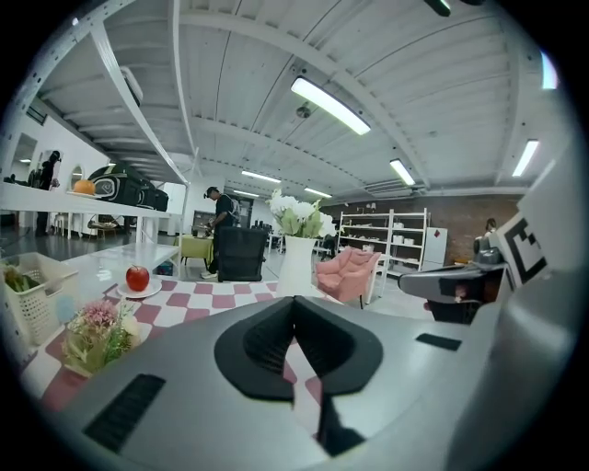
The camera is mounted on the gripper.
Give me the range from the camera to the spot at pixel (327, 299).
It's about 0.50 meters away.

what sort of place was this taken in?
it's a big indoor workspace with a white ceiling, strip lights and shelves.

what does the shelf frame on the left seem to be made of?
it looks like white-painted metal.

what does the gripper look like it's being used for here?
maybe handling things on a table

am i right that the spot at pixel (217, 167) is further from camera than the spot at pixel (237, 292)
yes

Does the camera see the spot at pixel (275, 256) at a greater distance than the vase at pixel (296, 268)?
yes

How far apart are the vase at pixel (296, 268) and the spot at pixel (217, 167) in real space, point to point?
Estimated: 4.90 meters.

